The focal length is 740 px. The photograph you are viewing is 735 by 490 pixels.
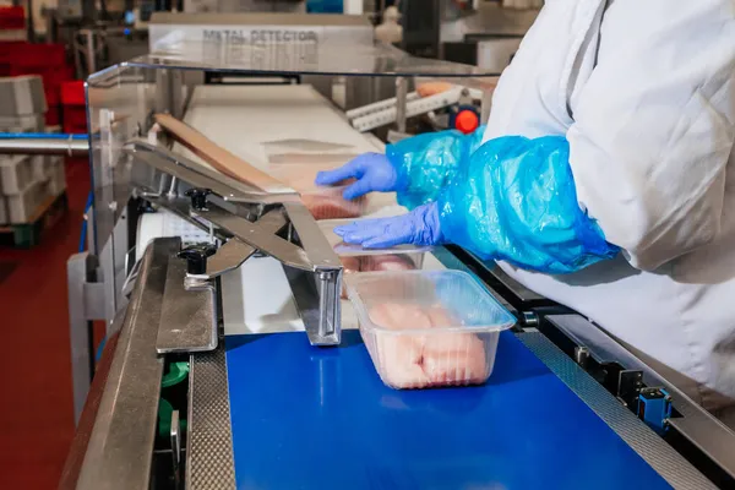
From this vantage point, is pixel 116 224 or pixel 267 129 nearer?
pixel 116 224

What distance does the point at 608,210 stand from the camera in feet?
2.93

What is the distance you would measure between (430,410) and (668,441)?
272 mm

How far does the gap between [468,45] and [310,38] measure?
112cm

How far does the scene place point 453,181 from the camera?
113 cm

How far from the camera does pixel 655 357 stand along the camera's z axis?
3.63 feet

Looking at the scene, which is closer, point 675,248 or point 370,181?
point 675,248

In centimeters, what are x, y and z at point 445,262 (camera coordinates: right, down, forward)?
(14, 3, 132)

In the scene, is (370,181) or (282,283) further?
(370,181)

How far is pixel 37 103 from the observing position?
4.36 m

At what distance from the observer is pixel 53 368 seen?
9.79 feet

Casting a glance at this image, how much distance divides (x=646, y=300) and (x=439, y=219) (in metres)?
0.33

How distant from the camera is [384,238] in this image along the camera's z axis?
1.17 metres

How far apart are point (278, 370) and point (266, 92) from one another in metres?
2.47

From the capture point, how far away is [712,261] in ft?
3.38

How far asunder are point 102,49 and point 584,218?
23.8ft

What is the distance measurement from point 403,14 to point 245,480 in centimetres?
341

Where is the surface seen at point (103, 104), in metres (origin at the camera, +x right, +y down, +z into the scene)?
(-0.57, -0.30, 1.59)

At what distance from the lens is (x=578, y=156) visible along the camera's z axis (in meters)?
0.92

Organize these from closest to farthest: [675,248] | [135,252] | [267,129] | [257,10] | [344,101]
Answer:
[675,248] < [135,252] < [267,129] < [344,101] < [257,10]

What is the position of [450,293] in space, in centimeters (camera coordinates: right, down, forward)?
(12, 7, 106)

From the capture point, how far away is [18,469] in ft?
7.73

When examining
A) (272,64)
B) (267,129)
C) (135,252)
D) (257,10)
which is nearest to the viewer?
(135,252)
